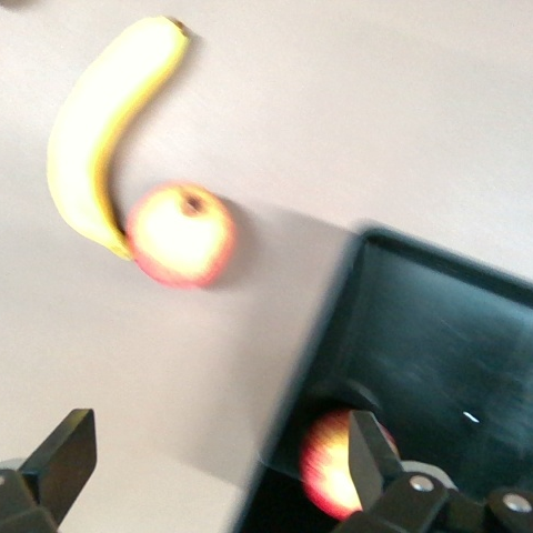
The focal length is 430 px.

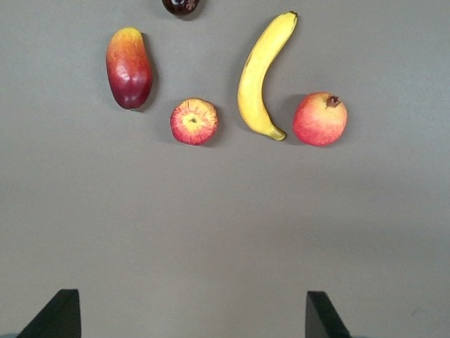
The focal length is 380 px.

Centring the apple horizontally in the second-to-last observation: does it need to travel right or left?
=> right
